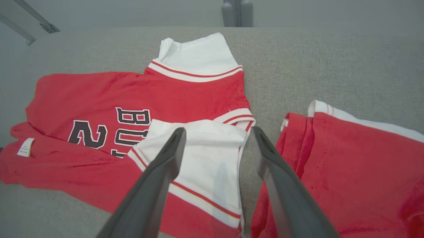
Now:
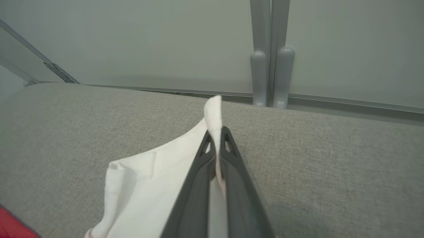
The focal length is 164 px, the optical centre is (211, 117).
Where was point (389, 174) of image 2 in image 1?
[277, 33]
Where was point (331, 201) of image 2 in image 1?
[249, 44]
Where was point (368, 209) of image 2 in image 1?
[264, 44]
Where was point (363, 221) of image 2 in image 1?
[261, 48]
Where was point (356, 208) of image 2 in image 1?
[259, 44]
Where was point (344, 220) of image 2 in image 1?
[253, 48]
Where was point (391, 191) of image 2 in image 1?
[276, 38]
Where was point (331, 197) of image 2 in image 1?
[249, 43]
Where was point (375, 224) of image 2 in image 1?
[265, 48]
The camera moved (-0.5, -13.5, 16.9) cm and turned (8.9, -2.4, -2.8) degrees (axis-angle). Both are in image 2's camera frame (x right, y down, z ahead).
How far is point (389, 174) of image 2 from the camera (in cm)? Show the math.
In image 1: (277, 33)
Lens distortion: too large to triangulate
Estimated depth ≈ 11.6 cm
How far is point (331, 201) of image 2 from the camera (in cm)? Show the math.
In image 1: (249, 44)
Lens distortion: small
Corrected for the turn = (249, 44) rotated by (-8.9, 2.4, 2.8) degrees = (257, 74)
Disparity in y = 74 − 201 = -127 px
Pixels from centre = 74 − 117 = -43 px
Depth = (focal length × move down − pixels from centre × move ahead) ÷ disparity = (164 × (-13.5) − (-43) × 16.9) ÷ (-127) = (-2214 − (-726.7)) ÷ (-127) = -1487.3 ÷ (-127) = 11.7 cm
